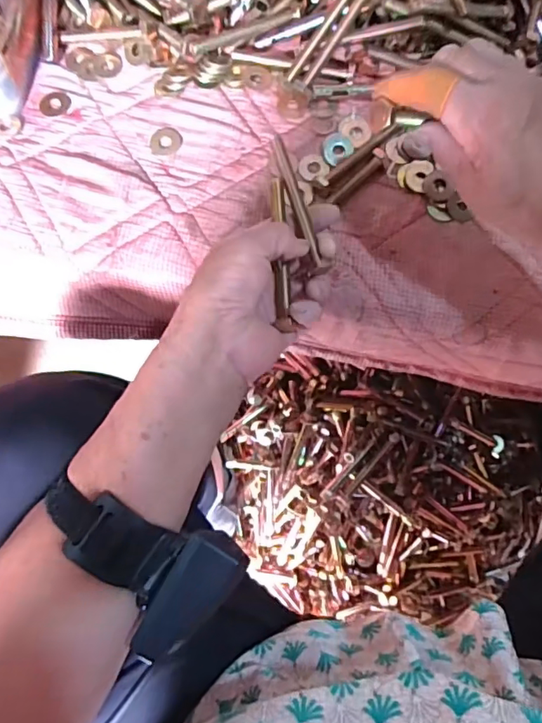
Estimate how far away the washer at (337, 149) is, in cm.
41.3
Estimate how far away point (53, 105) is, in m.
0.419
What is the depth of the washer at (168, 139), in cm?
40.8
